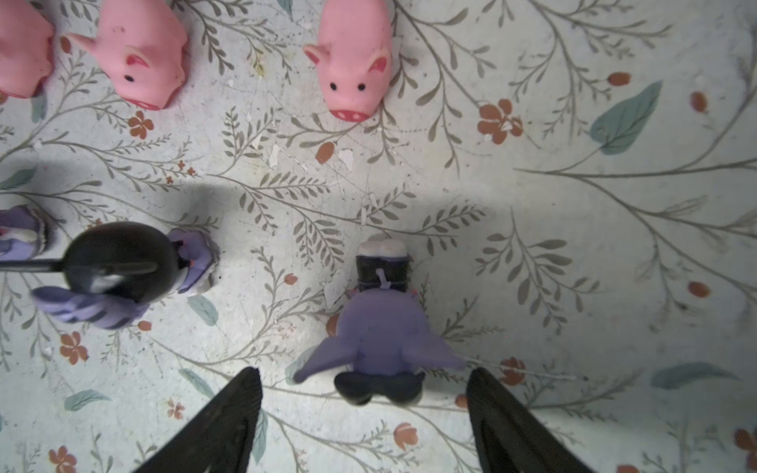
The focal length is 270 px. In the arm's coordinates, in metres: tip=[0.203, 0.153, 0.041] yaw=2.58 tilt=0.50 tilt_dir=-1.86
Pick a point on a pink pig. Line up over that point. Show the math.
Pink pig: pixel (351, 54)
Where the gripper would land: (361, 382)
Gap right in the picture ≈ -0.003 m
Gap up in the picture ≈ 0.112 m
Picture right, in the arm's axes = (cos(yaw), sin(yaw)) = (cos(2.58), sin(2.58)) = (-0.846, 0.533)
Picture up, in the arm's axes = (-sin(yaw), cos(yaw)) = (-0.533, -0.846)
Move = gap right * picture right + gap up * picture up = -0.003 * (-0.846, 0.533) + 0.112 * (-0.533, -0.846) = (-0.057, -0.096) m
New position = tip + move = (0.203, 0.153) + (-0.057, -0.096) = (0.146, 0.057) m
Length of the move = sqrt((-0.057)^2 + (-0.096)^2) = 0.112 m
Lined up before the move (within 0.02 m)? 0.112 >= 0.02, so no
